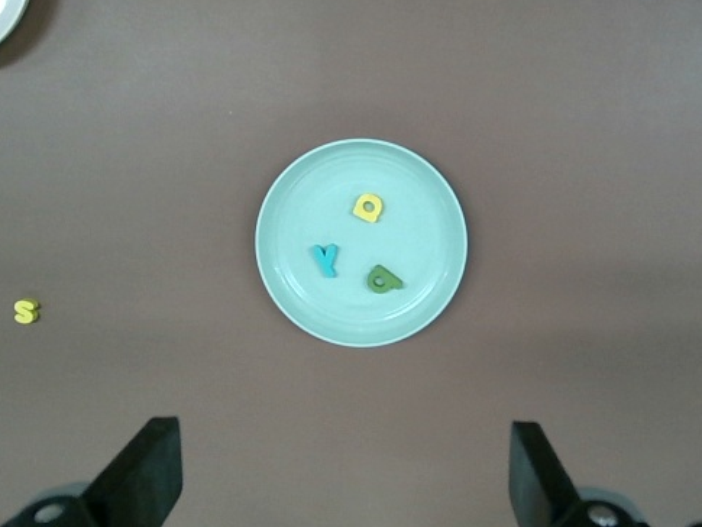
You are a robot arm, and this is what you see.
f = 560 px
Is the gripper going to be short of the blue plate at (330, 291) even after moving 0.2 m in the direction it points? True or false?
True.
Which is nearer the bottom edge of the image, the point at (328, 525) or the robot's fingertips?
The point at (328, 525).
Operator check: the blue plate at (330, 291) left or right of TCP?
left
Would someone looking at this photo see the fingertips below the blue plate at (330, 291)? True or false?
True.
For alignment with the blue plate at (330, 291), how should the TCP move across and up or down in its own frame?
Left: 0.041 m / down: 0.047 m.
